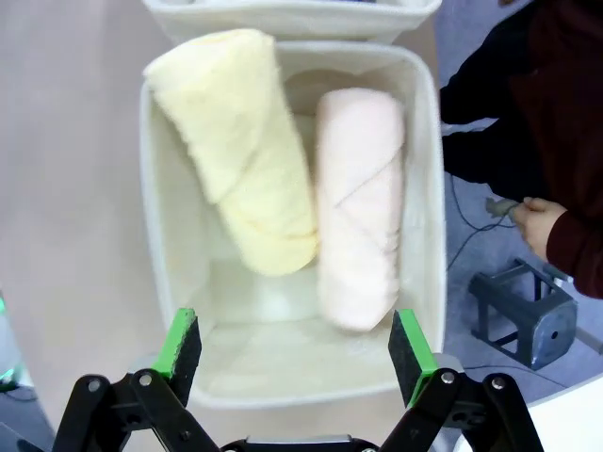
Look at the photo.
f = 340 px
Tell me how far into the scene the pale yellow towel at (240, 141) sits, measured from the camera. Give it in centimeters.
Close to 20.4 cm.
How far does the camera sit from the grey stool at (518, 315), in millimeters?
Roughly 1103 mm from the viewpoint.
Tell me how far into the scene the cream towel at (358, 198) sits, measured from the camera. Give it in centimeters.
27.4 cm or so.
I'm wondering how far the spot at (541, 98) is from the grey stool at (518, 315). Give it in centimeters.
~102.0 cm
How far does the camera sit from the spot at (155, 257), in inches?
It's 9.2 in away.
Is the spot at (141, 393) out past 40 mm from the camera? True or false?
True
